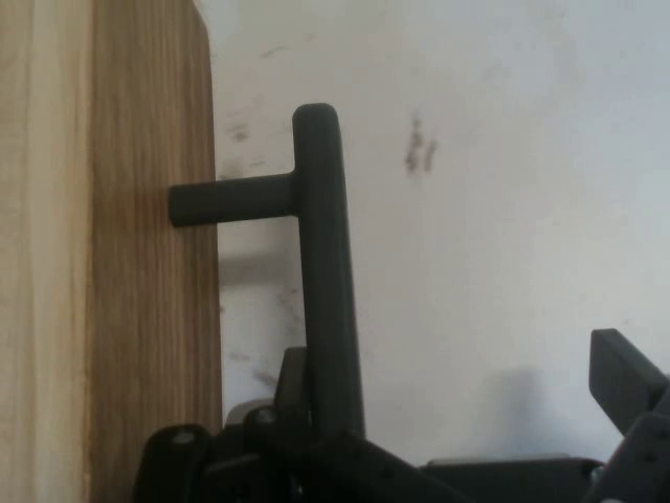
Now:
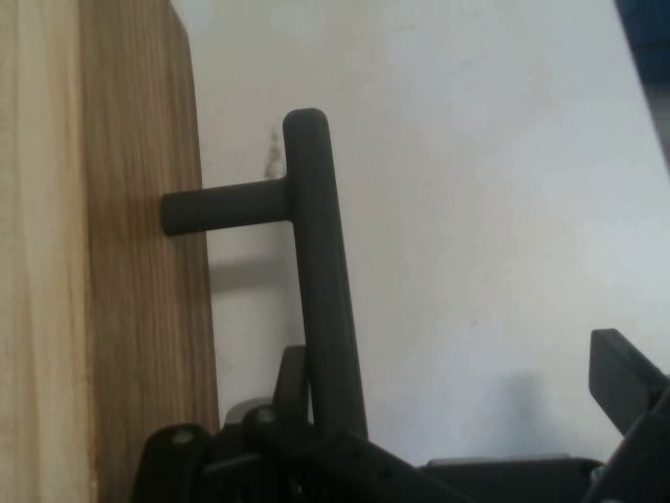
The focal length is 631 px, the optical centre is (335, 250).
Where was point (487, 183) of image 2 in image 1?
[644, 175]
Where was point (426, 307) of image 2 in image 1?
[578, 301]
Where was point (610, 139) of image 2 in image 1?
out of view
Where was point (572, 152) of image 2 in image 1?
out of view
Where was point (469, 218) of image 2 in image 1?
[625, 210]
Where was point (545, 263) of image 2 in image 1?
out of view
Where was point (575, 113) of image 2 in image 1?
out of view
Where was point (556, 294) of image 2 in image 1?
out of view
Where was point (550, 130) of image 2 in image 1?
out of view
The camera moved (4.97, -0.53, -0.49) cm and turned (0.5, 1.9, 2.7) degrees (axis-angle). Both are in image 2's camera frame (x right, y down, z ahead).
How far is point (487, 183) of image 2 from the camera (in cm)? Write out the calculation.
In image 1: (644, 175)
Lens distortion: small
With the camera's turn undone = (644, 175) rotated by (-0.5, -1.9, -2.7) degrees = (614, 168)
Parallax in x = 614 - 487 = 127 px
Pixels from centre = 614 - 335 = 279 px
Depth = (focal length * move right - pixels from centre * move ahead) / parallax = (631 * 4.97 - 279 * (-0.49)) / 127 = (3136.07 - (-136.71)) / 127 = 3272.78 / 127 = 25.8 cm
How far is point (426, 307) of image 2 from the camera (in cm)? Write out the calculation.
In image 1: (578, 301)
Lens distortion: small
With the camera's turn undone = (578, 301) rotated by (-0.5, -1.9, -2.7) degrees = (557, 295)
Parallax in x = 557 - 426 = 131 px
Pixels from centre = 557 - 335 = 222 px
Depth = (focal length * move right - pixels from centre * move ahead) / parallax = (631 * 4.97 - 222 * (-0.49)) / 131 = (3136.07 - (-108.78)) / 131 = 3244.85 / 131 = 24.8 cm
